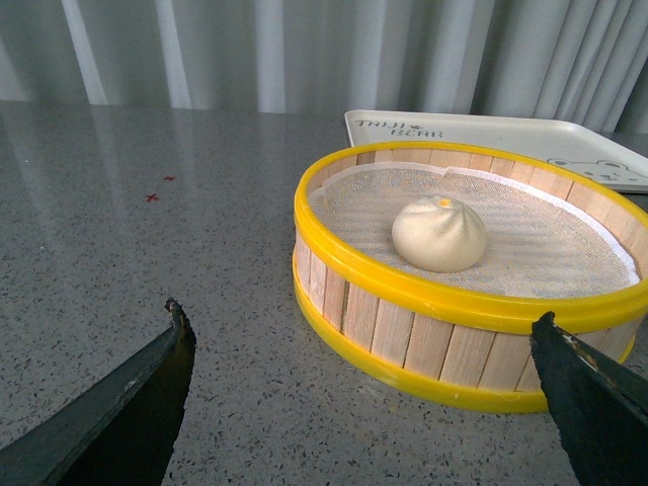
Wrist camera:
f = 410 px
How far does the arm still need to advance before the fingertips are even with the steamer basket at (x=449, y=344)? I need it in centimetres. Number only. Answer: 6.1
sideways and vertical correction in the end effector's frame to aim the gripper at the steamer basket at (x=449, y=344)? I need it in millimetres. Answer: right: 49; down: 61
